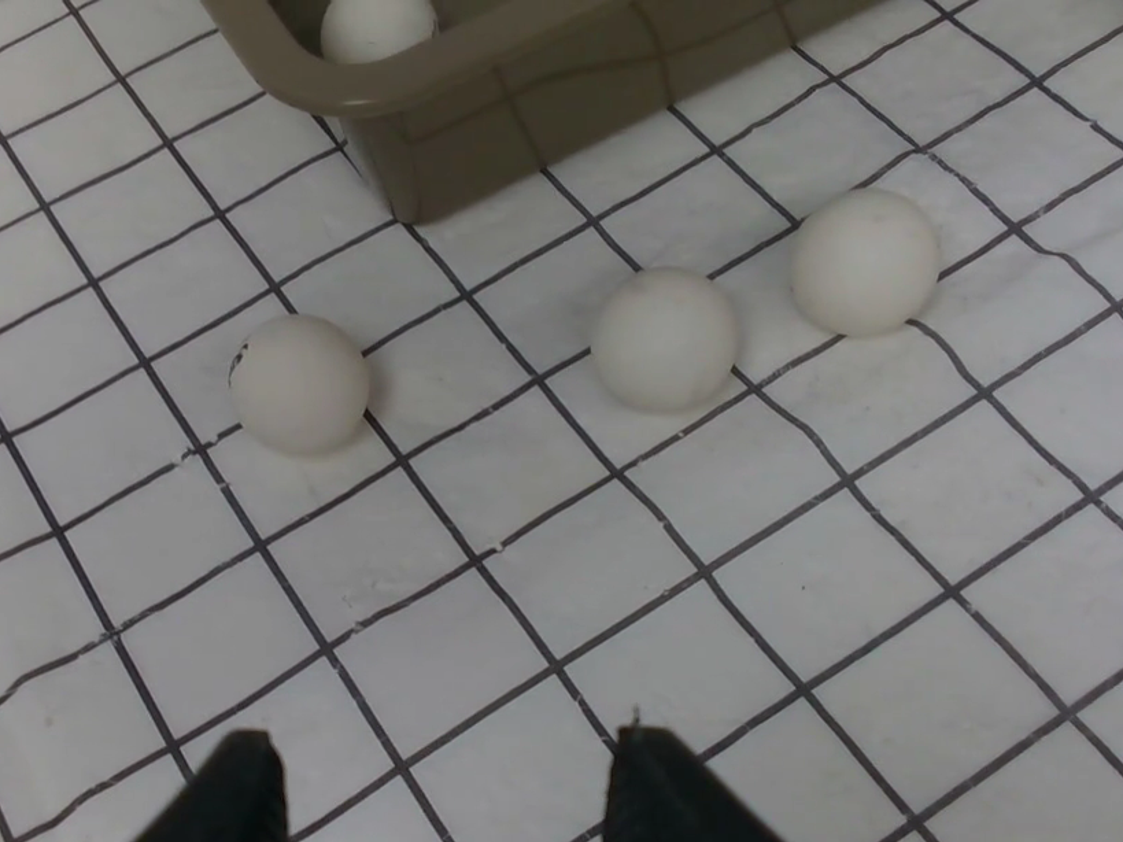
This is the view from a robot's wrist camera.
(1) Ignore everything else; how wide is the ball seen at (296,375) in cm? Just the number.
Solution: 3.9
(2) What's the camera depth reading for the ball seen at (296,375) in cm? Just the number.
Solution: 33.8
